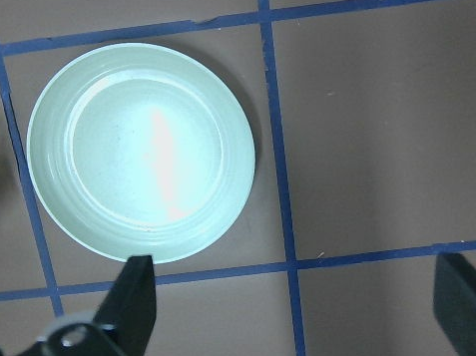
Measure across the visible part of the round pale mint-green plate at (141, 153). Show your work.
Physical span ≈ 19.9 cm
Opposite edges: (27, 144), (255, 161)
Apparent span = √((255 − 27)² + (161 − 144)²) = 229 px
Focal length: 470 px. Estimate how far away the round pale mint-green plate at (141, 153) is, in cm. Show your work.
Distance from the camera = focal length × physical span / apparent span = 470 × 19.9 / 229 = 40.8 cm
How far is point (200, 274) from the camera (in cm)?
46.0
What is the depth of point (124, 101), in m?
0.412
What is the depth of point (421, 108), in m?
0.421
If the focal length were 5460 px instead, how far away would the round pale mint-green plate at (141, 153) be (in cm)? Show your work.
Distance from the camera = focal length × physical span / apparent span = 5460 × 19.9 / 229 = 474.5 cm
